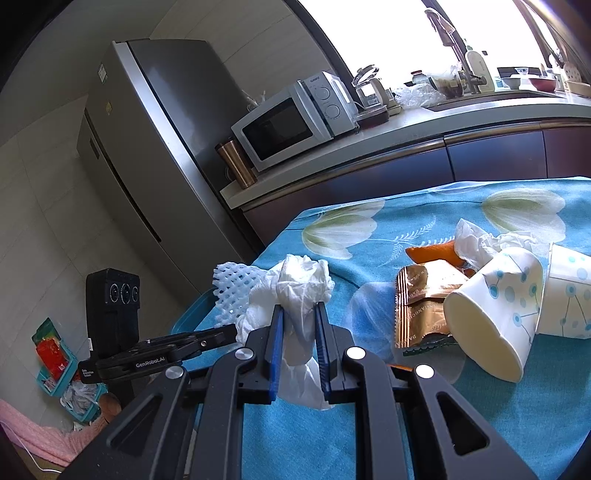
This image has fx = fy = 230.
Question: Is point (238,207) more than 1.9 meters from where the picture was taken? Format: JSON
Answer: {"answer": false}

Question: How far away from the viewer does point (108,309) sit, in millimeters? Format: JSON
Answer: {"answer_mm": 146}

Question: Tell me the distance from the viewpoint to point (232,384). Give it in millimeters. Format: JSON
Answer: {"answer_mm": 60}

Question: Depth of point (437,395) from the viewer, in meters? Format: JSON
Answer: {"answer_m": 0.052}

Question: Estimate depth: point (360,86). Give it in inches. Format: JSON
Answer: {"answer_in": 30.3}

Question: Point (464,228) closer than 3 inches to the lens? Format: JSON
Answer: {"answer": false}

